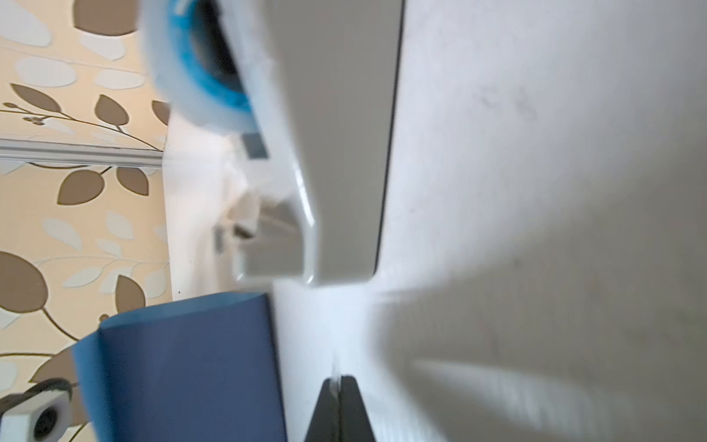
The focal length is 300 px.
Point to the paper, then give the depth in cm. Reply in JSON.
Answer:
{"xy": [190, 380], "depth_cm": 15.3}

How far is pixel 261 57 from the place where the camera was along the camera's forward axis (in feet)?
0.230

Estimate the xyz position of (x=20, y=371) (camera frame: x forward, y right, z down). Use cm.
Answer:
(55.3, -66.2, 27.9)

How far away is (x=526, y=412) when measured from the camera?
67 millimetres

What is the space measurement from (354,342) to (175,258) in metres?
0.594

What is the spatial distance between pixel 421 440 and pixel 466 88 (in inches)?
3.73

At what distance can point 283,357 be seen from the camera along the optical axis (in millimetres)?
172

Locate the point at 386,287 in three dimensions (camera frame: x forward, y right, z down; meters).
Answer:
(0.100, 0.011, 0.021)

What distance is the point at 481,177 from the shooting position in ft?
0.233

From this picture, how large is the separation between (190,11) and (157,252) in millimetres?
811

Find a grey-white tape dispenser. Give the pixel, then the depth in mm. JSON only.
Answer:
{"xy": [332, 104], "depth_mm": 80}

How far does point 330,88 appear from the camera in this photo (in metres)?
0.079

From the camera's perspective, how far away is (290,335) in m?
0.162

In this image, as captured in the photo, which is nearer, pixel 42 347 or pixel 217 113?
pixel 217 113

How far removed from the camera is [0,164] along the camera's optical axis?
1.951ft

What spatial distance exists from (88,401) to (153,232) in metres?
0.718

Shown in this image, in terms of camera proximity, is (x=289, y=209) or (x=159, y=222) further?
(x=159, y=222)

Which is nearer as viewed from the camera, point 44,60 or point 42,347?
point 44,60

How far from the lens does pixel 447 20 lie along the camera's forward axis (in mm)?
76
